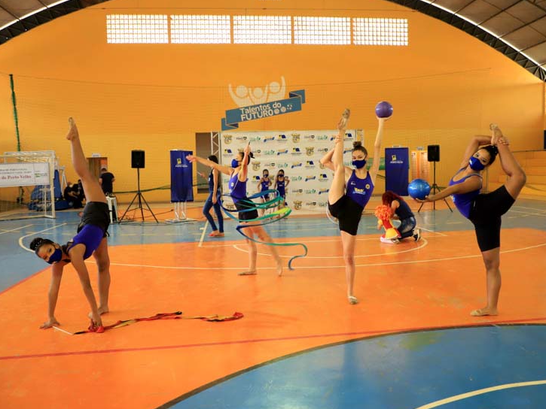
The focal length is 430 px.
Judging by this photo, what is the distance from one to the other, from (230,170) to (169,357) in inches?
158

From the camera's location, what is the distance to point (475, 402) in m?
3.14

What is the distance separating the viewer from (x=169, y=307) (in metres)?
5.74

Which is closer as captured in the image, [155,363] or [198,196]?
[155,363]

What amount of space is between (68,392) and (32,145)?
22.8 m

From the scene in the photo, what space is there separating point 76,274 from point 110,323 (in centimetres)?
306

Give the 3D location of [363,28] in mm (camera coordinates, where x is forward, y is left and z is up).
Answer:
(24159, -5162, 10021)

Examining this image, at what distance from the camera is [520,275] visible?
6.71 metres

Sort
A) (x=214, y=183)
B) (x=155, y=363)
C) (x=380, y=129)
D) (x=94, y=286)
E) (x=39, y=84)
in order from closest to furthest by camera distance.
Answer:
(x=155, y=363) → (x=380, y=129) → (x=94, y=286) → (x=214, y=183) → (x=39, y=84)

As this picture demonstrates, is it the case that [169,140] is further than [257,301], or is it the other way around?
[169,140]

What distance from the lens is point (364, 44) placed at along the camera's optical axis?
79.0ft

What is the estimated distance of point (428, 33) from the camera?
24350mm

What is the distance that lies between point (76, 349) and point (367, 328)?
3033 millimetres

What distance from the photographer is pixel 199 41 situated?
2371 cm

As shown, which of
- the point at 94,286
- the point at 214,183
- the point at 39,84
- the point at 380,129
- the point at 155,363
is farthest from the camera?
the point at 39,84

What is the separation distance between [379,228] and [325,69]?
1434 centimetres

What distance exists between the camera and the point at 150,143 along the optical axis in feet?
77.2

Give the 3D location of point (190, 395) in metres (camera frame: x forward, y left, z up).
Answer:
(3.44, 0.65, -1.51)

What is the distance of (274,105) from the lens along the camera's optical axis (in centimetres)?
1939

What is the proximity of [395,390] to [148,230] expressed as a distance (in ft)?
36.7

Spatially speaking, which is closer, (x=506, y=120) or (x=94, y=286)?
(x=94, y=286)

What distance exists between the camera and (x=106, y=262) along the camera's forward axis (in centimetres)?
560

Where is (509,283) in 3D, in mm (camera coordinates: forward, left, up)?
(6277, -3548, -1191)
